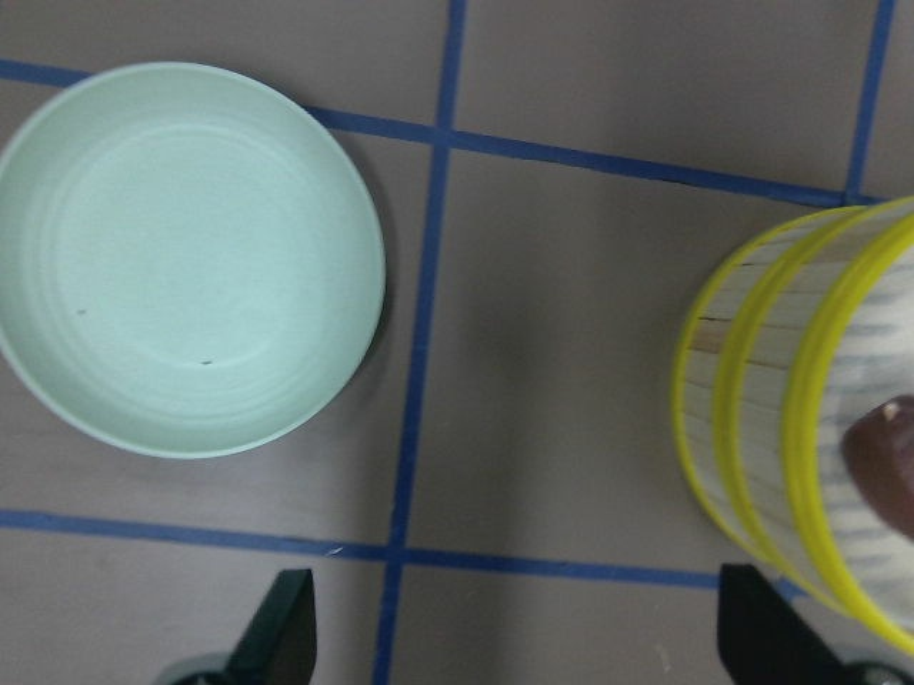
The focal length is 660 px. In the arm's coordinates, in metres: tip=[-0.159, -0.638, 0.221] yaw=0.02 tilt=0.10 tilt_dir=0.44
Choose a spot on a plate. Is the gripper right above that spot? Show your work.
Plate: pixel (192, 249)
Spot straight below the gripper: (446, 419)
Gap right in the picture ≈ -0.138 m
Gap up in the picture ≈ 0.098 m
Picture right, in the arm's axes = (cos(yaw), sin(yaw)) = (cos(0.02), sin(0.02)) = (1.000, 0.020)
Picture up, in the arm's axes = (-sin(yaw), cos(yaw)) = (-0.020, 1.000)
Move = gap right × picture right + gap up × picture up = -0.138 × (1.000, 0.020) + 0.098 × (-0.020, 1.000) = (-0.140, 0.095) m
Target = tip + move = (-0.159, -0.638) + (-0.140, 0.095) = (-0.299, -0.543) m
Length of the move = √((-0.140)² + 0.095²) = 0.169 m
Lined up (within 0.02 m)? 0.169 ≥ 0.02, so no
